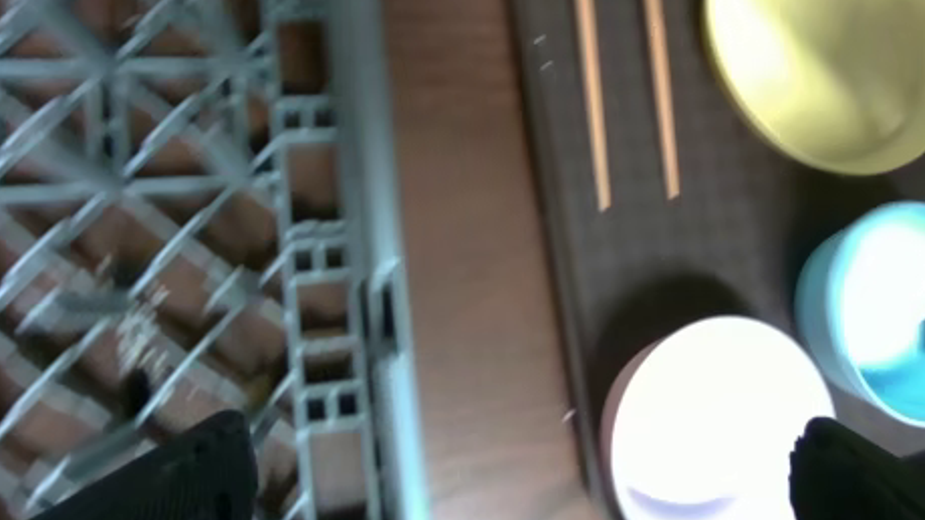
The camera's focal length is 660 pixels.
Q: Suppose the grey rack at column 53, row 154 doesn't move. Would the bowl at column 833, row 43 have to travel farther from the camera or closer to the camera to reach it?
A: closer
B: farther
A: A
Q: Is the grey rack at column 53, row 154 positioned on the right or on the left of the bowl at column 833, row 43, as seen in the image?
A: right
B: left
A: B
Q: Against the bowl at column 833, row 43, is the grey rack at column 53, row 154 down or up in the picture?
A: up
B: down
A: B
